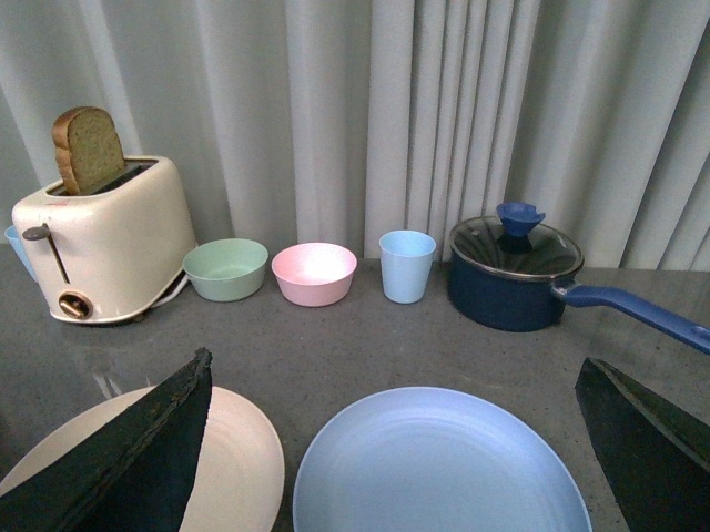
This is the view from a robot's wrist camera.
In image terms, to be aligned with the gripper, the light blue plate located at (413, 459) must travel to the left.
from the camera's view, the cream-beige plate located at (237, 492) is, relative to the light blue plate located at (413, 459), on the left.
